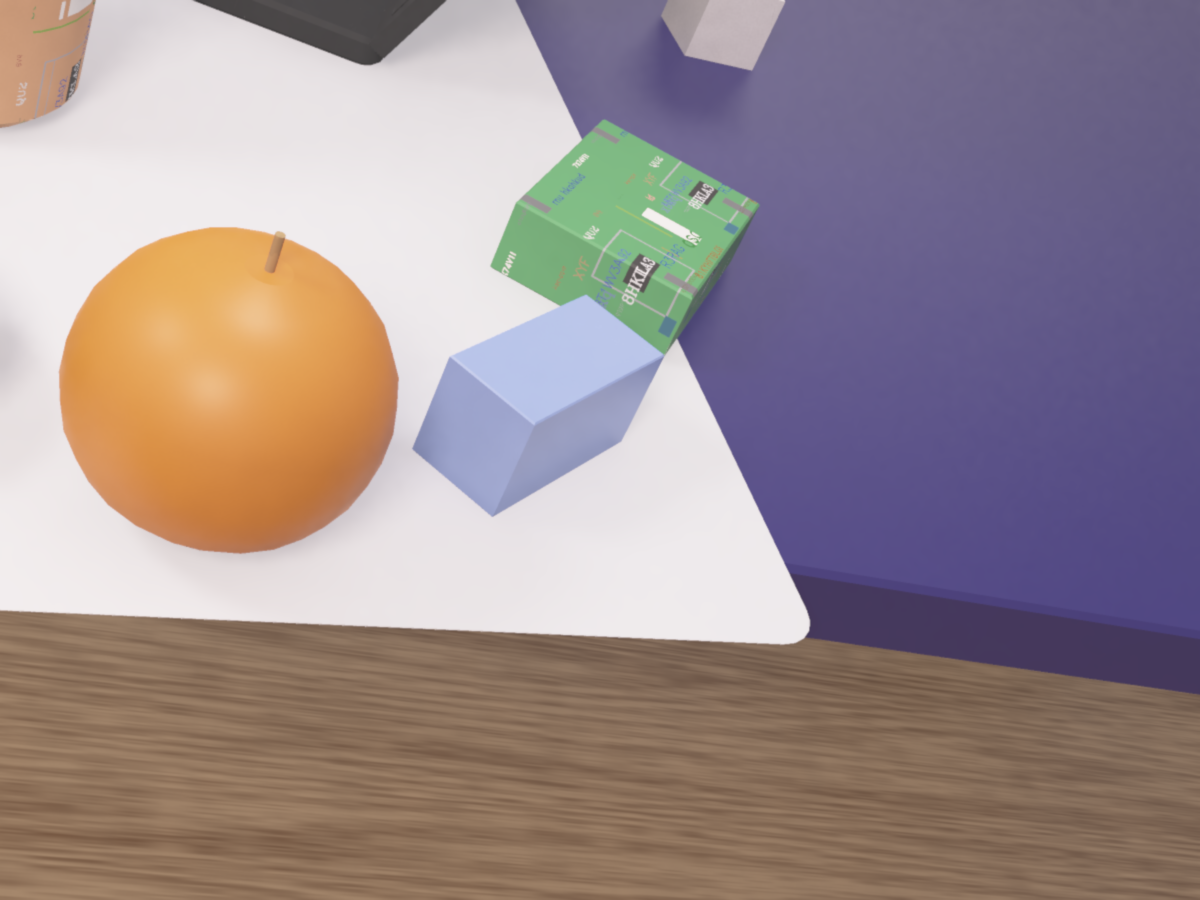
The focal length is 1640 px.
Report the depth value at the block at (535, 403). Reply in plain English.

The distance from the camera to the block at (535, 403) is 45 centimetres.

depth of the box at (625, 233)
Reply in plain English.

The box at (625, 233) appears at a camera distance of 55 centimetres.

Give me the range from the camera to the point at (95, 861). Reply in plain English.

Seen from the camera, the point at (95, 861) lies at a depth of 113 centimetres.

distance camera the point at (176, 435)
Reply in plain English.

In this image, the depth of the point at (176, 435) is roughly 36 centimetres.

